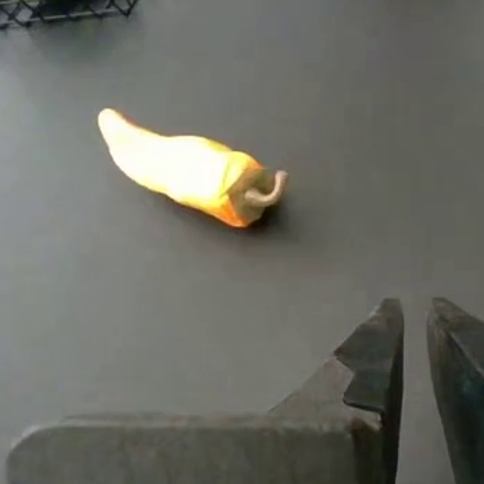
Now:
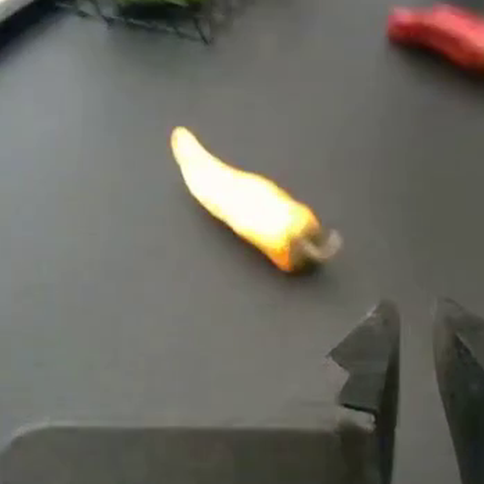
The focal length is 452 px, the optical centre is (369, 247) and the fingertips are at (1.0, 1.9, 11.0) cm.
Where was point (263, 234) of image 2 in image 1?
[201, 195]
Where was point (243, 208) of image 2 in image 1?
[177, 175]
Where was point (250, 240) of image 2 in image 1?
[191, 204]
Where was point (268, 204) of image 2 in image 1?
[202, 164]
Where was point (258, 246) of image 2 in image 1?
[200, 208]
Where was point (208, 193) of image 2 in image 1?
[138, 168]
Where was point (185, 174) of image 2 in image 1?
[113, 154]
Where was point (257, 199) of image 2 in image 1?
[191, 161]
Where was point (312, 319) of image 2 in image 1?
[282, 277]
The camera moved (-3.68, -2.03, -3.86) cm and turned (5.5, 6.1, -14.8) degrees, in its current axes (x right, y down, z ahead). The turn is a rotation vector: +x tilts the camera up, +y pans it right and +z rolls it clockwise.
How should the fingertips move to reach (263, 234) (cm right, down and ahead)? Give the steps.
Match in image 1: (201, 195)
Lens distortion: small
Without the rotation = (201, 195) rotated by (-5.5, -6.1, 14.8) degrees = (161, 188)
Parallax in x = 161 - 263 = -102 px
Pixels from centre = 161 - 369 = -208 px
Depth = (focal length · move right - pixels from centre · move ahead) / parallax = (452 · (-3.68) - (-208) · (-3.86)) / (-102) = (-1663.36 - 802.88) / (-102) = -2466.24 / (-102) = 24.2 cm
Right of the camera = (x - centre x) · depth / focal length = (263 - 369) · 24.2 / 452 = -5.7 cm
Down from the camera = (y - centre y) · depth / focal length = (234 - 247) · 24.2 / 452 = -0.7 cm
From the fingertips = (right, down, depth) - fingertips = (-5.7, -0.7, 24.2) - (1.0, 1.9, 11.0) = (-6.7, -2.6, 13.2) cm
If I closed now, would that point be between the fingertips? no
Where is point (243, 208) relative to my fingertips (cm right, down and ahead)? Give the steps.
Match in image 1: (177, 175)
Lens distortion: small
Without the rotation = (177, 175) rotated by (-5.5, -6.1, 14.8) degrees = (142, 162)
Parallax in x = 142 - 243 = -101 px
Pixels from centre = 142 - 369 = -227 px
Depth = (focal length · move right - pixels from centre · move ahead) / parallax = (452 · (-3.68) - (-227) · (-3.86)) / (-101) = (-1663.36 - 876.22) / (-101) = -2539.58 / (-101) = 25.1 cm
Right of the camera = (x - centre x) · depth / focal length = (243 - 369) · 25.1 / 452 = -7.0 cm
Down from the camera = (y - centre y) · depth / focal length = (208 - 247) · 25.1 / 452 = -2.2 cm
From the fingertips = (right, down, depth) - fingertips = (-7.0, -2.2, 25.1) - (1.0, 1.9, 11.0) = (-8.0, -4.1, 14.1) cm
If I closed now, would that point be between the fingertips? no
